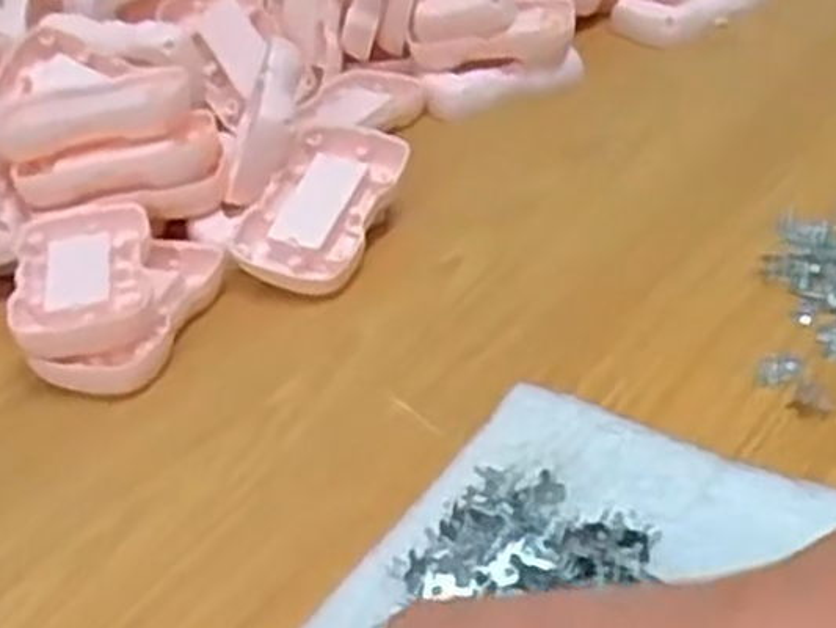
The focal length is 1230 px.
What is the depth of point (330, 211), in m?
0.538
